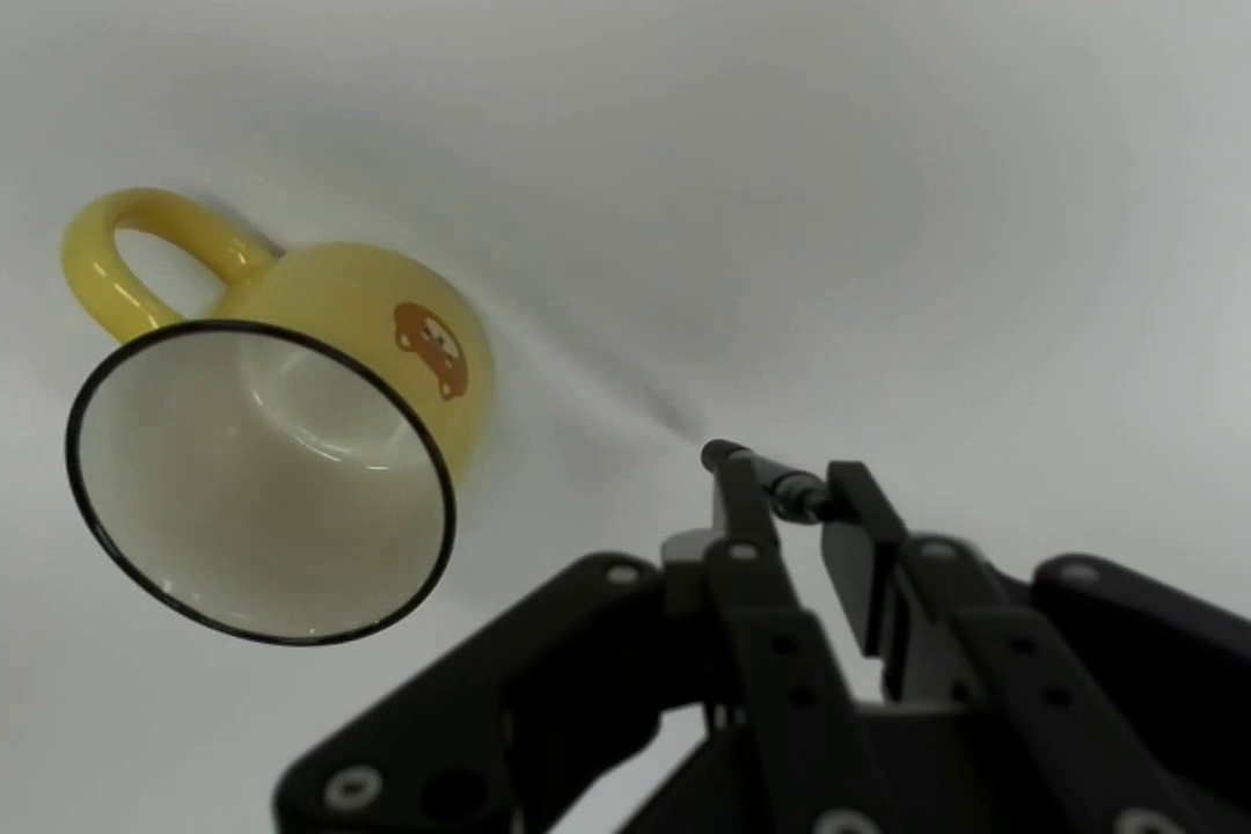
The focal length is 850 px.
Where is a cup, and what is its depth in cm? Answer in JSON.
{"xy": [276, 418], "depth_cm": 28.6}
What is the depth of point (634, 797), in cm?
38.8
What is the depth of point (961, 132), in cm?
24.7
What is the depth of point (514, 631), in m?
0.107
